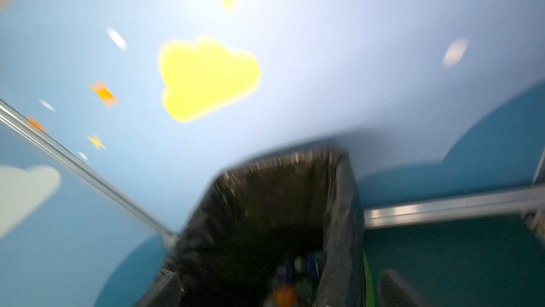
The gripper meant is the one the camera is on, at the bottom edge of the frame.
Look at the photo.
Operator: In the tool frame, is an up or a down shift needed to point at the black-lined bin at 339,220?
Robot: down
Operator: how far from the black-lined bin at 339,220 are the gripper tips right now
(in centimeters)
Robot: 16.7 centimeters
